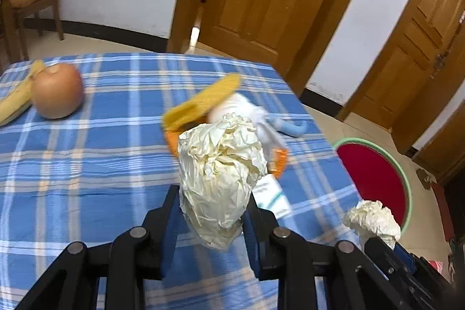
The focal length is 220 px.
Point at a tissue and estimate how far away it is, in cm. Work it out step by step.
Location: (222, 161)
Endpoints: (180, 184), (257, 180)
Apparent size = sqrt((257 - 180)^2 + (184 - 180)^2) = 77 px
Physical size: about 3.8 cm
Depth = focal length * physical size / apparent size = 220 * 3.8 / 77 = 10.9 cm
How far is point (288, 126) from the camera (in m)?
0.302
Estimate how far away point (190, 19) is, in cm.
131.8
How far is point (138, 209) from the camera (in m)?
0.184
